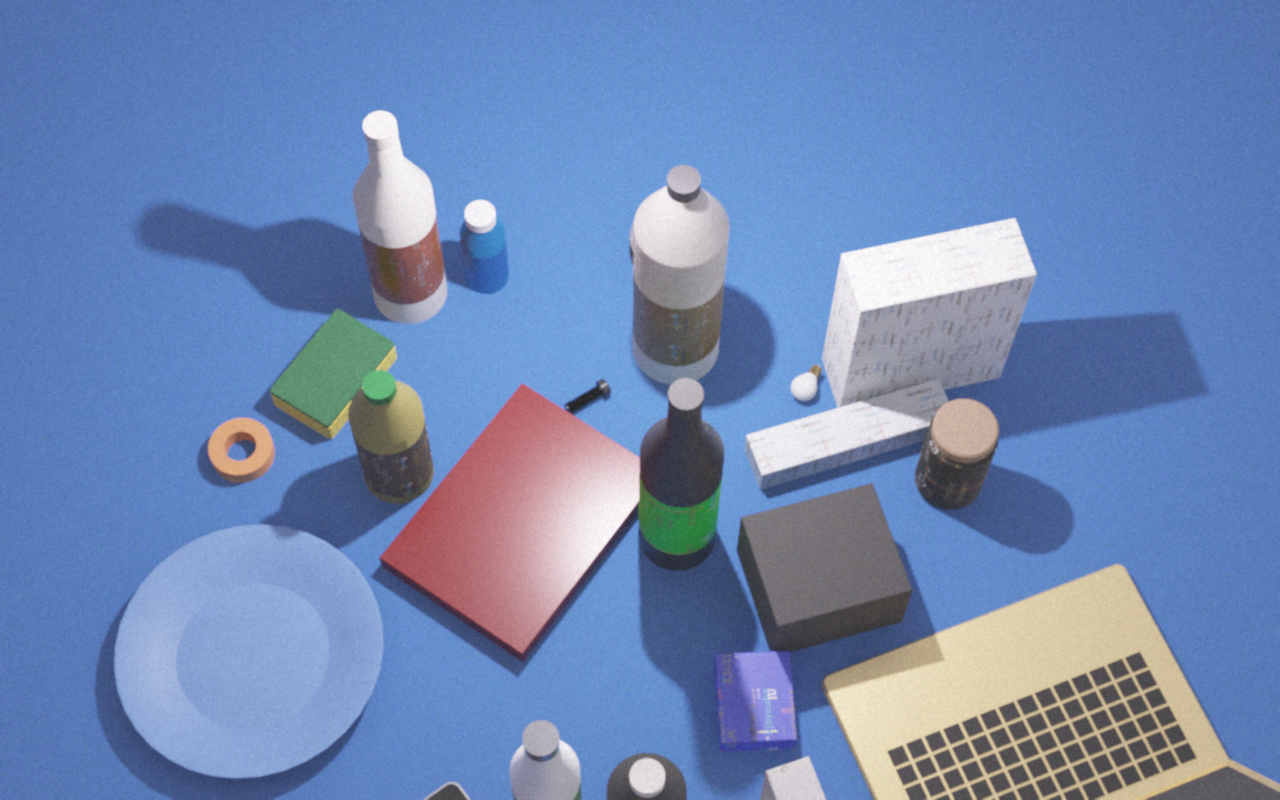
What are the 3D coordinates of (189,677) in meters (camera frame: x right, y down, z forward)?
(-0.423, 0.260, 1.902)

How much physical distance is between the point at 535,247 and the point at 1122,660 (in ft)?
2.384

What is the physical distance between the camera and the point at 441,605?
6.345 ft

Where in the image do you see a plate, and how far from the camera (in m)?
[248, 651], 1.914 m

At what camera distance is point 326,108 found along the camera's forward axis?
7.221ft

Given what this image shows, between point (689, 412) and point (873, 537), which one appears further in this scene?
point (873, 537)

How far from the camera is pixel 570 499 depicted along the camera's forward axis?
196.6 centimetres

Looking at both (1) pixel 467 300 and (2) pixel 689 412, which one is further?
(1) pixel 467 300

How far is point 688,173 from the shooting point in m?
1.797

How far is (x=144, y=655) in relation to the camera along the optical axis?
1901 mm

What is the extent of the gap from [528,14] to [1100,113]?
2.097 feet

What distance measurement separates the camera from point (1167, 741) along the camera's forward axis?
73.77 inches

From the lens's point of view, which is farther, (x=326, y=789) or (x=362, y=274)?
(x=362, y=274)

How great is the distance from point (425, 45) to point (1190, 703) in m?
1.068

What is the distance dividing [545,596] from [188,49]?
77.1cm

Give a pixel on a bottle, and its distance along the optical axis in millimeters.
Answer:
[680,482], 1787 millimeters

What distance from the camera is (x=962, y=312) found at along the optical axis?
1.906 m

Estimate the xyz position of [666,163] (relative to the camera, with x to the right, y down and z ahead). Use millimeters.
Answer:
(28, -253, 2172)

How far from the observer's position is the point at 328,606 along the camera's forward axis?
193.1cm
